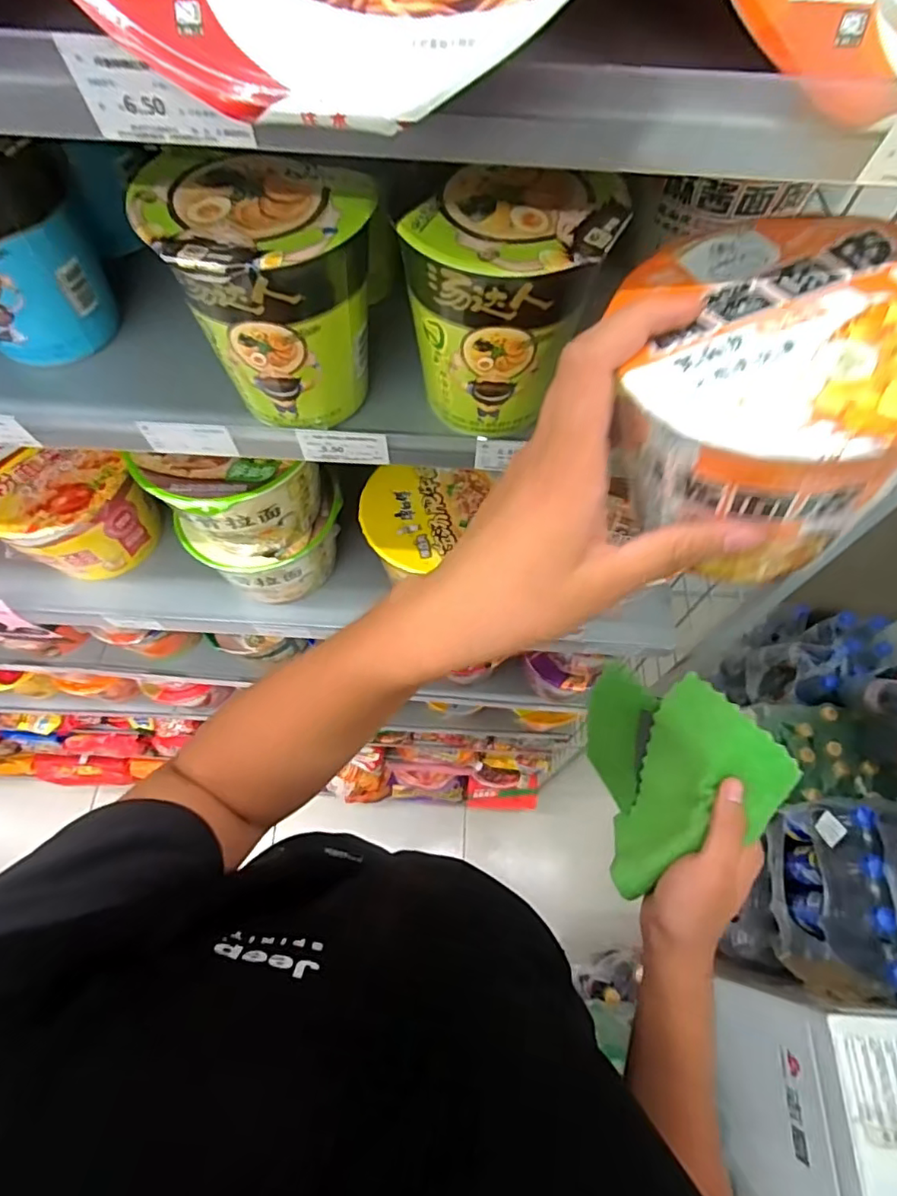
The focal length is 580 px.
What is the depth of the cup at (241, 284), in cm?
30.2
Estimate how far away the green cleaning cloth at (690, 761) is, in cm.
45.9
